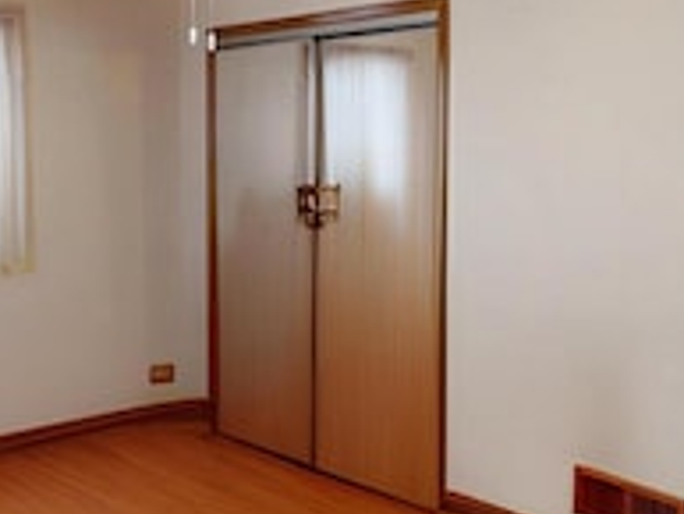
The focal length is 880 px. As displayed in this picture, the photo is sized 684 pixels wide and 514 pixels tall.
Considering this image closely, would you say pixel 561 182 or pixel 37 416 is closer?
pixel 561 182

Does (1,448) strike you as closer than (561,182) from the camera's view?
No

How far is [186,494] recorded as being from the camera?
3.85 meters

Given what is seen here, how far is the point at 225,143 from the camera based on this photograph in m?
4.57

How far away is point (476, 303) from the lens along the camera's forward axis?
3.63m

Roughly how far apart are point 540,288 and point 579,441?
1.89 feet

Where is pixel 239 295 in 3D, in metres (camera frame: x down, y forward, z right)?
(0.20, 4.58, -0.56)

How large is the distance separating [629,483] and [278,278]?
189 centimetres

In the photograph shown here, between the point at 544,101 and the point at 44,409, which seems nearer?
the point at 544,101

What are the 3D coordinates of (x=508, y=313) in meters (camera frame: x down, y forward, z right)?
(0.22, 3.53, 0.64)

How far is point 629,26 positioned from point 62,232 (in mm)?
2878

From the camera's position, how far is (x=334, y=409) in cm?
416

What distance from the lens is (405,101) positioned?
3796mm

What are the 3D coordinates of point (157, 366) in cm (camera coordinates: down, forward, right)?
(61, 490, -106)

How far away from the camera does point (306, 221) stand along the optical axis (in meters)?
4.19

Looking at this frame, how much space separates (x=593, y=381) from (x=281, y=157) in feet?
5.96

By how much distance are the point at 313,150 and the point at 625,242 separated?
1.55 metres

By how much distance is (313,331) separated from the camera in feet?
13.9

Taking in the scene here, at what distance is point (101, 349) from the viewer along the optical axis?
15.2ft

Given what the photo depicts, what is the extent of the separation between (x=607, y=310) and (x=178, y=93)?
277cm

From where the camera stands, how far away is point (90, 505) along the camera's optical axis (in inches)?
145
